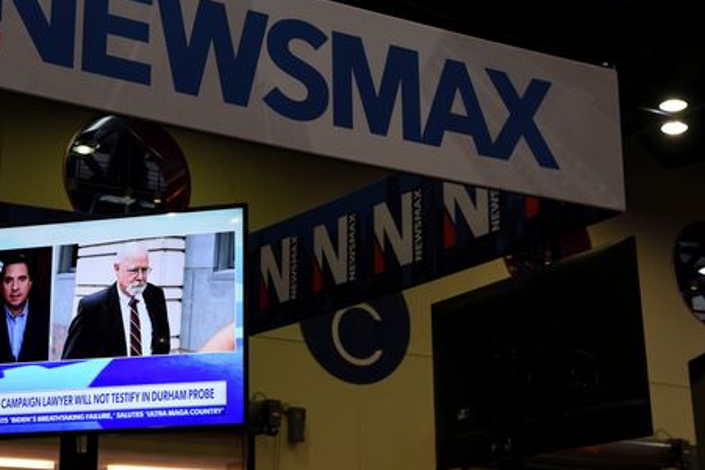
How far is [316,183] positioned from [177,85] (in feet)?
21.6

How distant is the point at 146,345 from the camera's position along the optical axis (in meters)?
4.67

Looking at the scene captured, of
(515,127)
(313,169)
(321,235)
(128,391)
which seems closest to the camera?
(515,127)

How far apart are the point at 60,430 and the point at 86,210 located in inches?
144

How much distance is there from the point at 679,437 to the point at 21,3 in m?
8.55

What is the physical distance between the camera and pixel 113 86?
247cm

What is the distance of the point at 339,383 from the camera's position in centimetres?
870

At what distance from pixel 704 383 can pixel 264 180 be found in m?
5.97

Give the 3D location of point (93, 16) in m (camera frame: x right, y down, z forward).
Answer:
(-0.50, -0.42, 2.49)

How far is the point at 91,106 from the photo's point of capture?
94.8 inches

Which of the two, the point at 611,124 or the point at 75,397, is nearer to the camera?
the point at 611,124

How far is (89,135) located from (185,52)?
5838mm

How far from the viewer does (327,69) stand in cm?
276

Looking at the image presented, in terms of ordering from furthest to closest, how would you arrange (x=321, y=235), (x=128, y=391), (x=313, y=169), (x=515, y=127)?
(x=313, y=169)
(x=321, y=235)
(x=128, y=391)
(x=515, y=127)

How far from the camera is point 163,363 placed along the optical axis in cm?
463

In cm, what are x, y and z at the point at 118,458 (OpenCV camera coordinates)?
(-144, 137, 805)

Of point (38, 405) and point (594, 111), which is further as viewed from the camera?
point (38, 405)

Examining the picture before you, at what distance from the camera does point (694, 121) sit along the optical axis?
1027 centimetres

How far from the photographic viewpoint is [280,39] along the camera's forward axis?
2.72 meters

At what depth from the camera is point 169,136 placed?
8551 millimetres

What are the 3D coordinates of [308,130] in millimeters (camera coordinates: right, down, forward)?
(-89, -214, 2688)

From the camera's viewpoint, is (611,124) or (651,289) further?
(651,289)

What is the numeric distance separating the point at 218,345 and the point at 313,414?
12.9ft
